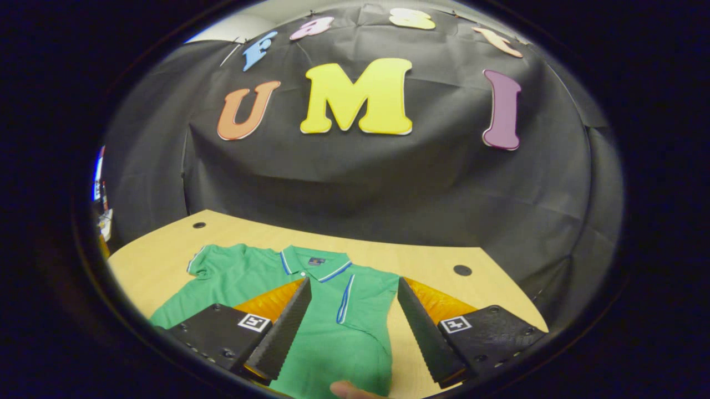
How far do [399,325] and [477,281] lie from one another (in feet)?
0.780

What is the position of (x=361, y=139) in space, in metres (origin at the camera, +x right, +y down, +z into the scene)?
(0.015, -0.209, 0.475)

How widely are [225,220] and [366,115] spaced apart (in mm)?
665

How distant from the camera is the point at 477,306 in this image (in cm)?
23.8

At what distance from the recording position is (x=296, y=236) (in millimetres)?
530

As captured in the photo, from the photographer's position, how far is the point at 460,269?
14.71 inches

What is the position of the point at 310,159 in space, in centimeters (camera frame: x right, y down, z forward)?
(-14.4, -15.8, 52.3)

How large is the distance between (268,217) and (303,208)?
17.0cm

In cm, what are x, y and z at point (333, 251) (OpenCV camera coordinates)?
(-6.3, 14.5, 46.2)

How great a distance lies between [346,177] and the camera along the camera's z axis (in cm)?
51.6

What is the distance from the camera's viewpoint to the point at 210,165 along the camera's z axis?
0.588m

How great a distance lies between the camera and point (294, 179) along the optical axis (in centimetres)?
54.7

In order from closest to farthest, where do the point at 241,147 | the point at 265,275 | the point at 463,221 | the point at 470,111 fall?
the point at 265,275 < the point at 470,111 < the point at 463,221 < the point at 241,147

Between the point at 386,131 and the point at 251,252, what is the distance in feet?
1.675

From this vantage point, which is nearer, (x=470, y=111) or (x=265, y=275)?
(x=265, y=275)

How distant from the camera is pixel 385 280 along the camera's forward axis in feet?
1.104

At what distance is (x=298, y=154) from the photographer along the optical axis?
52.5 cm

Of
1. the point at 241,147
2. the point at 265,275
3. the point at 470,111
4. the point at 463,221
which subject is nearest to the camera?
the point at 265,275

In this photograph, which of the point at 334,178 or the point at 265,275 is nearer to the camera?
the point at 265,275

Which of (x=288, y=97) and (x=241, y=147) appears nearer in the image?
(x=288, y=97)

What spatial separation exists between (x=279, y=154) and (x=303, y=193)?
17.4cm

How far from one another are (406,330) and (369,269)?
0.618 feet

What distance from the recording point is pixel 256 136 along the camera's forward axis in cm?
52.7
